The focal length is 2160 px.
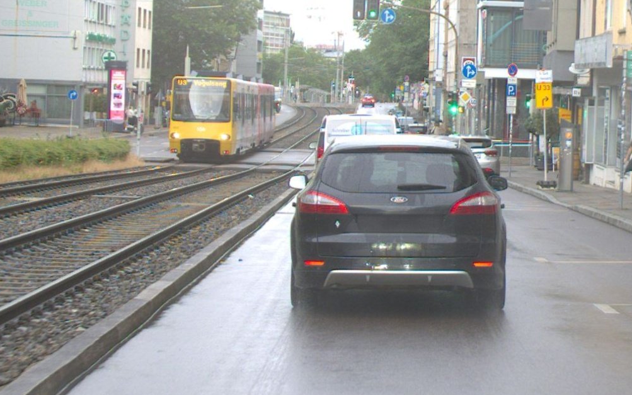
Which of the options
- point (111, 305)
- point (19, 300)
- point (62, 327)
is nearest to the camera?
point (62, 327)

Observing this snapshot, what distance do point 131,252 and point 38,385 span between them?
14.9m

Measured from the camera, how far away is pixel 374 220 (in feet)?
55.4

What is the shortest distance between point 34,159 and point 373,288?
36967 mm

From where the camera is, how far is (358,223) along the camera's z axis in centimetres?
1691

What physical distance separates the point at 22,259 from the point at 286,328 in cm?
808

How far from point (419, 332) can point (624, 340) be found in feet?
5.65

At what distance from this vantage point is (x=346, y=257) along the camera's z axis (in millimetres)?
16993

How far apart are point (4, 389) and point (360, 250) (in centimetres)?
538

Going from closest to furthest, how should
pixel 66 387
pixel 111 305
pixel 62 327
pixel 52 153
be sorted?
pixel 66 387 → pixel 62 327 → pixel 111 305 → pixel 52 153

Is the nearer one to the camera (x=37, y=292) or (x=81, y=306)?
(x=81, y=306)

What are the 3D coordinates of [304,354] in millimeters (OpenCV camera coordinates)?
(-74, 1053, 14584)

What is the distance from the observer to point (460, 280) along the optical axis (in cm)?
1689

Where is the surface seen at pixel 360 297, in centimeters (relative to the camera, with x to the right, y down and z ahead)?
(35, 79, 1711)

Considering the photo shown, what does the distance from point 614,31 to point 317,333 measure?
45096mm

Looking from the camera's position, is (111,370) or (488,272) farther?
(488,272)

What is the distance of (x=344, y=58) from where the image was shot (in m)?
16.8

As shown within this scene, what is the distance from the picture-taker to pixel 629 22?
58349 mm

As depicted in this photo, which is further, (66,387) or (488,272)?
(488,272)

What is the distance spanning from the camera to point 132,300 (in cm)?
1834

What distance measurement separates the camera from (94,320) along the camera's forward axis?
1676 cm

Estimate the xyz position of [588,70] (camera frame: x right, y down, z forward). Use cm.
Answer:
(776, -358, 6120)

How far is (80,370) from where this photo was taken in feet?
41.4
